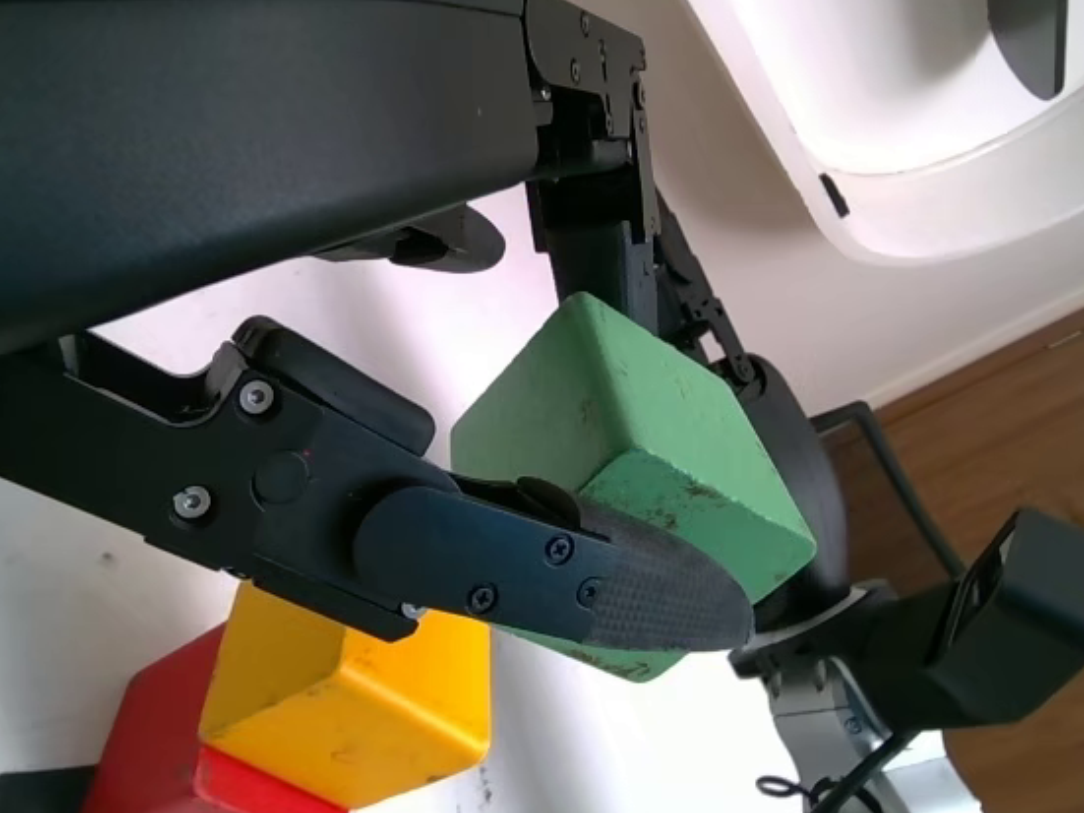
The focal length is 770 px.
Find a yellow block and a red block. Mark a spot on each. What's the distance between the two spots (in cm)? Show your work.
Yellow block: at (361, 719), depth: about 14.6 cm
Red block: at (160, 778), depth: about 15.8 cm
Offset across the image: about 4.7 cm
Depth offset = 15.8 - 14.6 = 1.2 cm
Distance = sqrt(offset across the image^2 + depth offset^2) = sqrt(4.7^2 + 1.2^2) = 4.9 cm
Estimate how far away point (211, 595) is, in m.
0.233
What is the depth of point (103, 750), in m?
0.185
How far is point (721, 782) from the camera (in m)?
0.404
